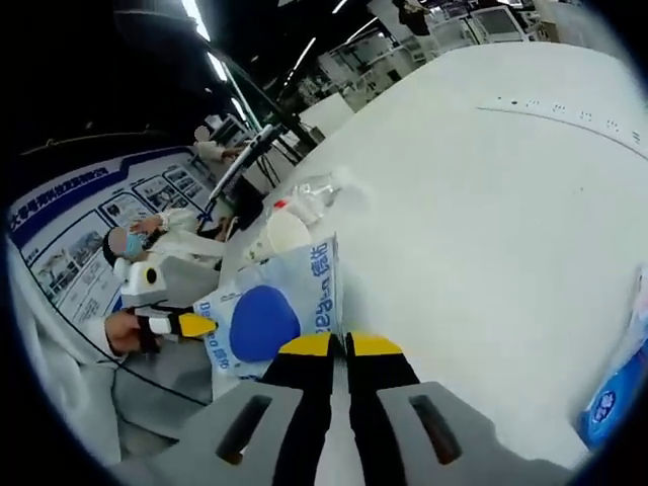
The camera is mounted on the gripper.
Of the two, the wipes pack @ (272,307) and pixel (232,327), the farther is pixel (232,327).
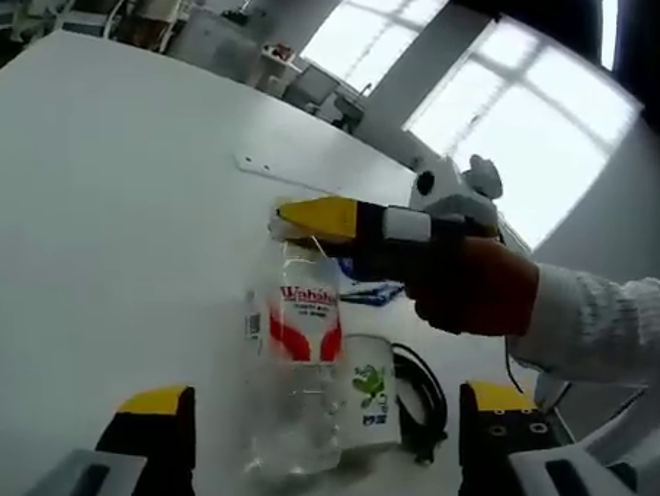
Of the two, pixel (298,218) and pixel (383,133), the farther is pixel (383,133).
